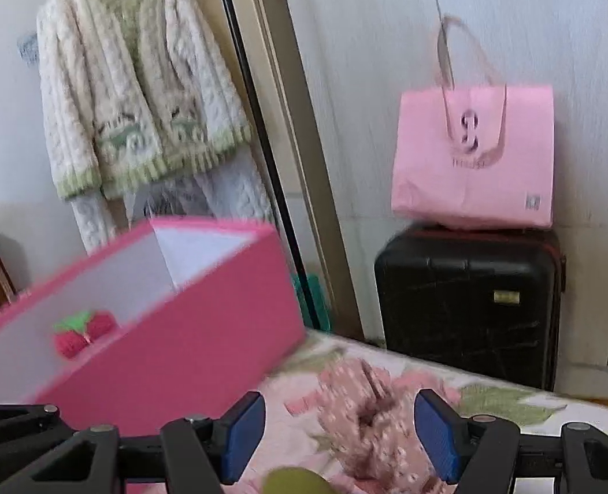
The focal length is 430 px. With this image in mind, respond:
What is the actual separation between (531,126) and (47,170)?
1.556 m

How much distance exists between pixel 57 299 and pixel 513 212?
69.1 centimetres

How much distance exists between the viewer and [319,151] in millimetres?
1278

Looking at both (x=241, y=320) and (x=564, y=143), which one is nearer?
(x=241, y=320)

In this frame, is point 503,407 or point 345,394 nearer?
point 345,394

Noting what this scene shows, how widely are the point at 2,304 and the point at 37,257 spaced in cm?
32.0

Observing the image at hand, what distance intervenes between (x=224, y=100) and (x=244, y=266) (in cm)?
92.2

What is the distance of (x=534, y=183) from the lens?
25.82 inches

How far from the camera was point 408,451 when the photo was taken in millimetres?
190

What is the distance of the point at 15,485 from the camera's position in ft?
0.176

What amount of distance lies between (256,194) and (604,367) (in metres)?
1.104

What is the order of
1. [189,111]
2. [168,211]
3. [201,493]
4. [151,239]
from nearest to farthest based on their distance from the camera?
[201,493] → [151,239] → [189,111] → [168,211]

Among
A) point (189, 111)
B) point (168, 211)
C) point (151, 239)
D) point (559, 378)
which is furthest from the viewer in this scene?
point (168, 211)

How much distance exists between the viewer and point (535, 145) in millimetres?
652

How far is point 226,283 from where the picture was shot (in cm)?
30.8

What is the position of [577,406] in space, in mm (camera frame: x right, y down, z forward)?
(178, 100, 225)

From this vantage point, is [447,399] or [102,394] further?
[447,399]

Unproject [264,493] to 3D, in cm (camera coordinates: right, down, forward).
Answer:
(-2.2, 12.6, 19.5)

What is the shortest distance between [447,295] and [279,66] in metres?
0.801

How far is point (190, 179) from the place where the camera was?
1.433m

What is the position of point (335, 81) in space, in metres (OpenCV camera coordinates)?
(0.067, -0.388, 0.954)

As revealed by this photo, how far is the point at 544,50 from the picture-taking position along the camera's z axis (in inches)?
26.25

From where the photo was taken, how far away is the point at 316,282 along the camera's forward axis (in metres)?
1.197
